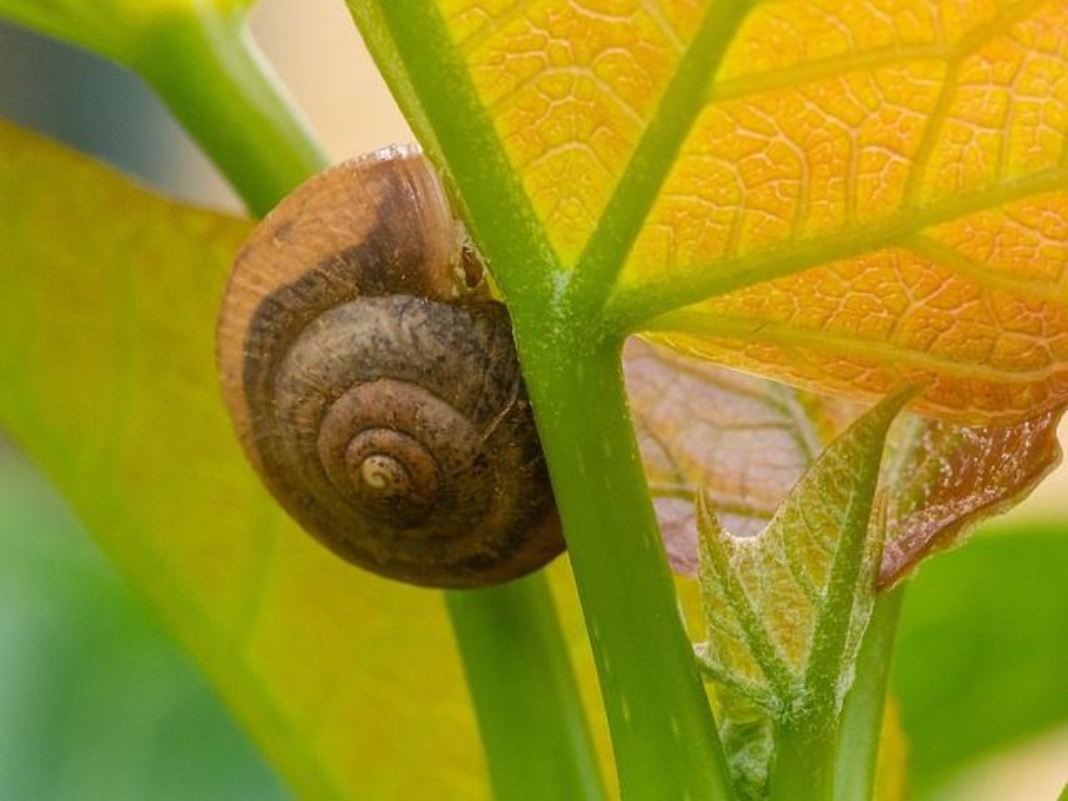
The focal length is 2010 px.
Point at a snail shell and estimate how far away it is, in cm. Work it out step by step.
Position in the image: (386, 382)
Edge pixels: (306, 186), (469, 586)
Size in pixels = √((469 − 306)² + (586 − 186)²) = 432 px
Physical size ≈ 1.6 cm
Distance = focal length × physical size / size in pixels = 2010 × 1.6 / 432 = 7.4 cm
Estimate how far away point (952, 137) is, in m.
0.06
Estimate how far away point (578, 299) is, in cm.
6.4
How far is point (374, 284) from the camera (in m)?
0.07
